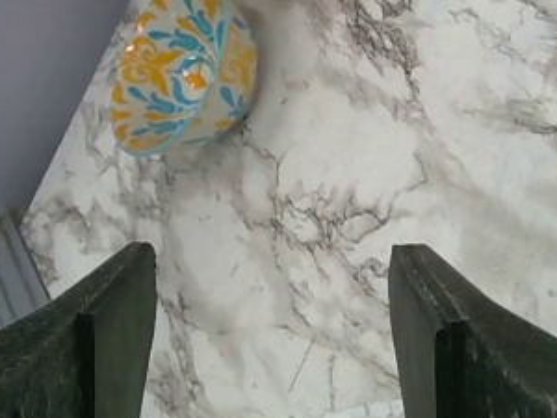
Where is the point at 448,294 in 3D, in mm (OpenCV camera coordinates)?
(26, 13, 112)

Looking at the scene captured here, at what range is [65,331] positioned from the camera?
98 millimetres

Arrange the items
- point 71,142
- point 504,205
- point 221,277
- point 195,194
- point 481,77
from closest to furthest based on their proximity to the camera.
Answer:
1. point 504,205
2. point 481,77
3. point 221,277
4. point 195,194
5. point 71,142

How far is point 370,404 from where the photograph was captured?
13.13 inches

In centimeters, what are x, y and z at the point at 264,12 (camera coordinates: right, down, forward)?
(-0.9, -13.0, 47.8)

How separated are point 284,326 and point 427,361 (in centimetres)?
28.2

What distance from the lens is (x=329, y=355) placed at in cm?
35.9

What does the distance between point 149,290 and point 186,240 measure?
1.107ft

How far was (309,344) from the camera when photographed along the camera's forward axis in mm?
371

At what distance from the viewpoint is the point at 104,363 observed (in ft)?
0.359

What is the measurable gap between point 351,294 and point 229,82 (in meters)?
0.142

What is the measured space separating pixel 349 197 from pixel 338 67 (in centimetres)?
8.0

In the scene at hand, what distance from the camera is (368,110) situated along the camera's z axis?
38.1 centimetres

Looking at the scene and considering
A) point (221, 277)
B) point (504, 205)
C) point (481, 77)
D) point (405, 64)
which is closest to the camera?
point (504, 205)

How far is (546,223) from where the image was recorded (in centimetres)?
28.8

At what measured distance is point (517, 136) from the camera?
0.308m

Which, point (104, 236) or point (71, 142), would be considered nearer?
point (104, 236)

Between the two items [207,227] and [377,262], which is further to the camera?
[207,227]

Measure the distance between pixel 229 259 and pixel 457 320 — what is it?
344 millimetres

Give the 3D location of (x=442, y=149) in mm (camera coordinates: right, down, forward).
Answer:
(77, -28, 337)

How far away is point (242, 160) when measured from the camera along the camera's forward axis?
45.4cm

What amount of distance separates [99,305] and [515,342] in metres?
0.059

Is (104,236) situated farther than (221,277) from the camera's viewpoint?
Yes
